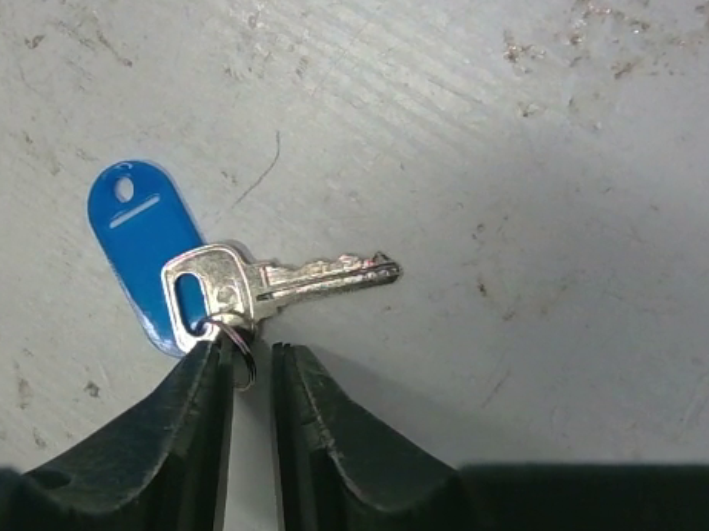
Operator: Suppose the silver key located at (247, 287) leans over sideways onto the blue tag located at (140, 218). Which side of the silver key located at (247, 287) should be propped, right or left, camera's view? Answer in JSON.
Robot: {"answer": "left"}
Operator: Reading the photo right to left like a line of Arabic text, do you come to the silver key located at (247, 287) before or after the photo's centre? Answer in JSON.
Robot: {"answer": "after"}
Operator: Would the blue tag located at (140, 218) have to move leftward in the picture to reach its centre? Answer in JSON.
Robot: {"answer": "no"}
